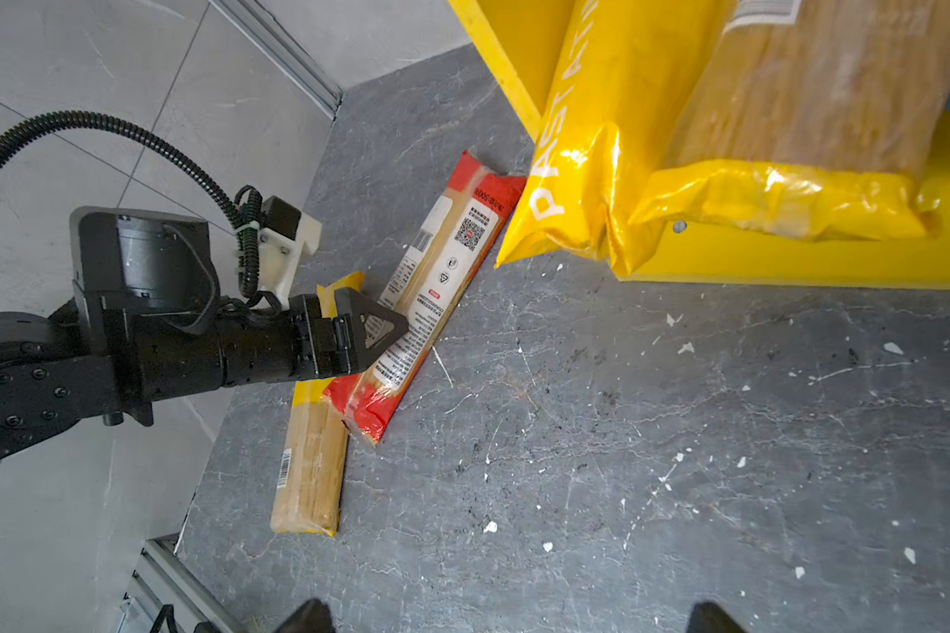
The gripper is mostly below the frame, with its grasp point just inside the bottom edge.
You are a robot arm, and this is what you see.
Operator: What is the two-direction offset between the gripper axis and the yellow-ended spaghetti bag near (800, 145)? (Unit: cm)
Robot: right by 8.8 centimeters, then up by 8.7 centimeters
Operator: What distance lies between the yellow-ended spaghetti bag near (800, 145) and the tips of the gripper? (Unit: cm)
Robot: 14.7 centimeters
